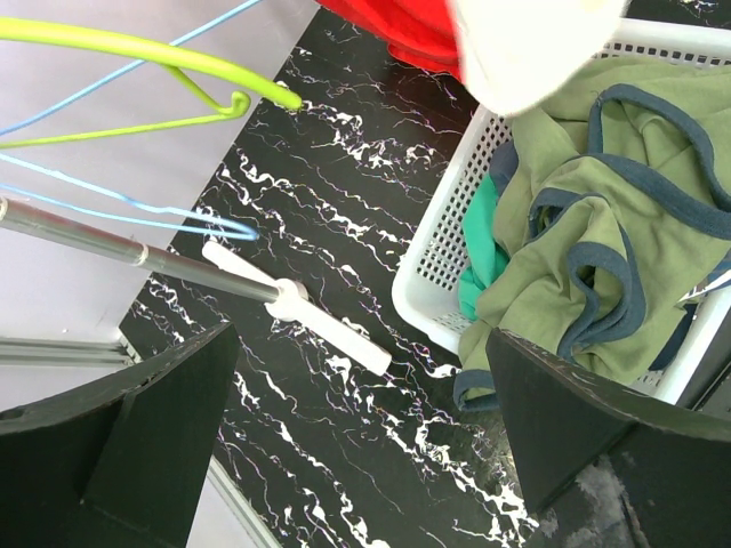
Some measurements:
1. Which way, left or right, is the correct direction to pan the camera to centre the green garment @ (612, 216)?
right
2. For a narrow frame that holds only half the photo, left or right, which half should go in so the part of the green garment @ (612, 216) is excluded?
left
